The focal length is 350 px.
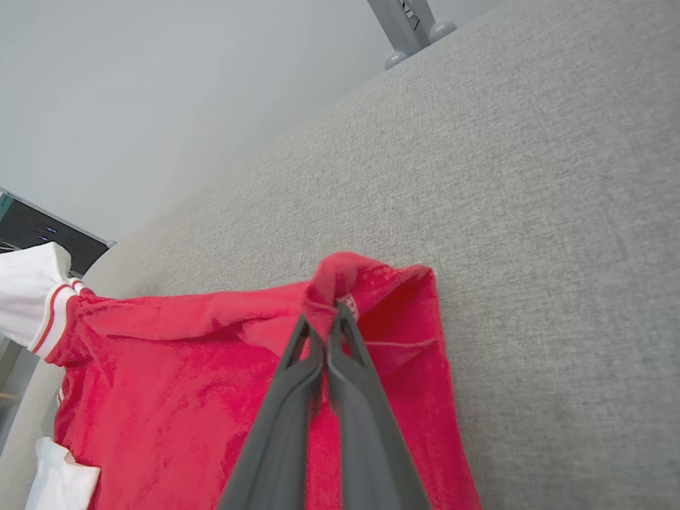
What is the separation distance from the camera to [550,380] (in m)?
0.118

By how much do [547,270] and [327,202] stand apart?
0.478ft

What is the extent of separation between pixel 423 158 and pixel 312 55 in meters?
0.464

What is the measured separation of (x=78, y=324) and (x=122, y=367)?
0.201 feet

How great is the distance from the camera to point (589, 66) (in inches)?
7.10

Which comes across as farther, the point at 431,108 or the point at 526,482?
the point at 431,108

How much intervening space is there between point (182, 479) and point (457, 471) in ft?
0.513

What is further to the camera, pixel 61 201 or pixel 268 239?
pixel 61 201

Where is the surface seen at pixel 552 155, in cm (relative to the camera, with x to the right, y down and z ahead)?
(9.5, -4.4, 16.4)

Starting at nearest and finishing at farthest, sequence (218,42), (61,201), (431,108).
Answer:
1. (431,108)
2. (218,42)
3. (61,201)

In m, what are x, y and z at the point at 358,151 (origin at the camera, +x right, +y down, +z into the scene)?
(0.013, -0.075, 0.259)

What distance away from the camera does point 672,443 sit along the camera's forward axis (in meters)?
0.094

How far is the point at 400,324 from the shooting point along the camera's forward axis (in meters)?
0.150

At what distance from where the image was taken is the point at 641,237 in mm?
126

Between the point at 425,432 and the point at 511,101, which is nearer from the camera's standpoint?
the point at 425,432

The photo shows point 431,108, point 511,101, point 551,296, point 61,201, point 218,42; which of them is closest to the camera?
point 551,296

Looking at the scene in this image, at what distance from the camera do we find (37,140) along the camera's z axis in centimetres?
72.7

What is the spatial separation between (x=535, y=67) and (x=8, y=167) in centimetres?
108.7

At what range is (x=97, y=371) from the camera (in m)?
0.295

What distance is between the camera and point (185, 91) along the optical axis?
25.18 inches

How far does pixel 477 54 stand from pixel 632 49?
0.094 metres

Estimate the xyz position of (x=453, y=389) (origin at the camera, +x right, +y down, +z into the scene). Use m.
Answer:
(0.044, 0.052, 0.133)

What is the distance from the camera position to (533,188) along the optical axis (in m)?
0.160
